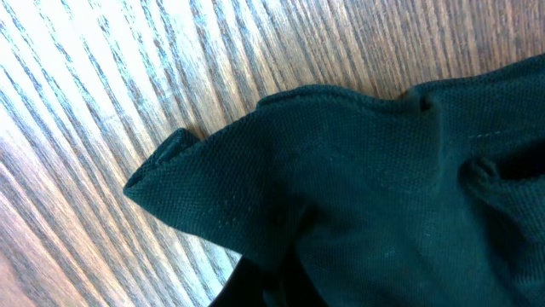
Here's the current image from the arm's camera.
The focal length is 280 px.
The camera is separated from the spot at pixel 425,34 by 2.8 inches.
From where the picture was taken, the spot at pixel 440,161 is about 3.0 inches away.
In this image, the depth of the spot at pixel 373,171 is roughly 3.1 inches.
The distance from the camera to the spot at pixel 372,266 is 3.7 inches.
